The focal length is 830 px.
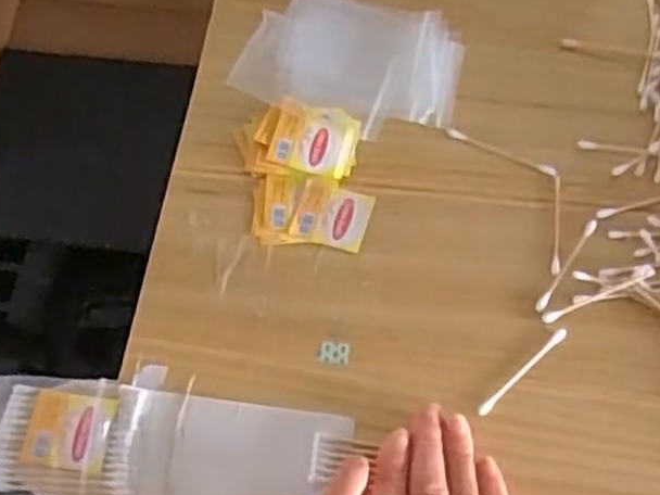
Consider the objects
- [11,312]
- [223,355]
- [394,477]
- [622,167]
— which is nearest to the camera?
[394,477]

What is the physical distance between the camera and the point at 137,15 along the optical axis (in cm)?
129.8

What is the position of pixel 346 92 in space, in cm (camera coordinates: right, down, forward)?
(1.1, -10.3, 55.6)

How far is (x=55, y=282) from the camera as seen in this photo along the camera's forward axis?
113.9 centimetres

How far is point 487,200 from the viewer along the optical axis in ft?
1.738

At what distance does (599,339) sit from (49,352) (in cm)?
83.6

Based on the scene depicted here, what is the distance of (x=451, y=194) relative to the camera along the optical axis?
1.742 ft

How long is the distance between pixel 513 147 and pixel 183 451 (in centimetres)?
29.0

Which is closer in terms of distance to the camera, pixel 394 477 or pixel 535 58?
pixel 394 477

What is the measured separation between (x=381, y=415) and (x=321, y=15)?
280 mm

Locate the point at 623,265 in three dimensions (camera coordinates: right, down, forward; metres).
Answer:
(0.180, 0.011, 0.510)

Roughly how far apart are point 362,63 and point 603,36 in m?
0.180

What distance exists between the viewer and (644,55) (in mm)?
587

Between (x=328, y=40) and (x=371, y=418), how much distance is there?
26.0 cm

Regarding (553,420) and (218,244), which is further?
(218,244)

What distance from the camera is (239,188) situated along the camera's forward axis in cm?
53.1

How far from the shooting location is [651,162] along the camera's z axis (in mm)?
545

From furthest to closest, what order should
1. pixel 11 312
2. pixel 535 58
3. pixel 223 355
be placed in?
pixel 11 312
pixel 535 58
pixel 223 355

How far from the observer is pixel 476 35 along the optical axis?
2.010 feet

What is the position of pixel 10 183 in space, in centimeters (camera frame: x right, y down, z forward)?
(-43.7, -8.7, 113.6)

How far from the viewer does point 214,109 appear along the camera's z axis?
0.556m

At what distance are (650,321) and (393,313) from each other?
15.2 cm
